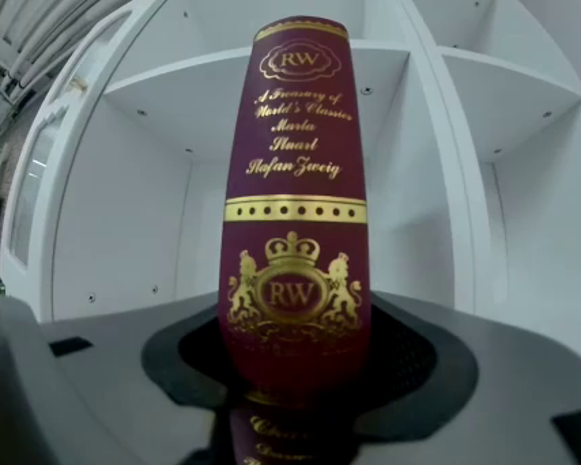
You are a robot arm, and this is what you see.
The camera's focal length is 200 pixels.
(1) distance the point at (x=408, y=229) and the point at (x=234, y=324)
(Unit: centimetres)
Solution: 17.7 centimetres.
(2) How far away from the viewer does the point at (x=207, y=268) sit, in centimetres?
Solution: 39.5 centimetres.
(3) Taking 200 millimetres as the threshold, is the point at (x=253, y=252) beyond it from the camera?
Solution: No.
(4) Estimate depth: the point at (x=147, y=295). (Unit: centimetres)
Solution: 33.3 centimetres.
